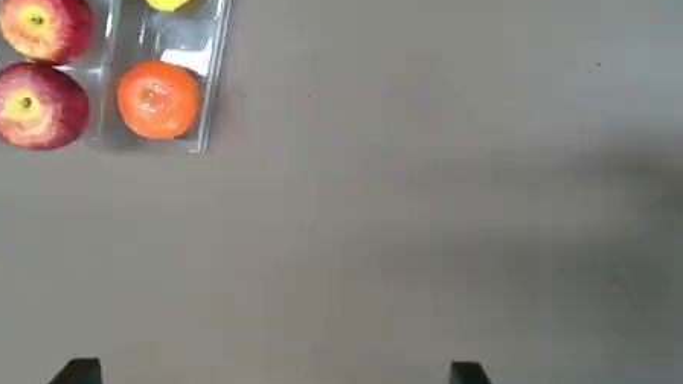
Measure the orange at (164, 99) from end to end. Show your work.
Real span ≈ 7.4 cm
Edges: (118, 99), (198, 99)
Span in the image = 198 − 118 = 80 px
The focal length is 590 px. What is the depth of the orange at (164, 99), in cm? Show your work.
Depth = focal length × real span ÷ span in the image = 590 × 7.4 ÷ 80 = 54.6 cm
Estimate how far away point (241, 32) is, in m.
0.614
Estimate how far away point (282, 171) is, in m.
0.632
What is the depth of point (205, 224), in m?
0.642
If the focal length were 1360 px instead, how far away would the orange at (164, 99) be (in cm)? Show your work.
Depth = focal length × real span ÷ span in the image = 1360 × 7.4 ÷ 80 = 125.8 cm
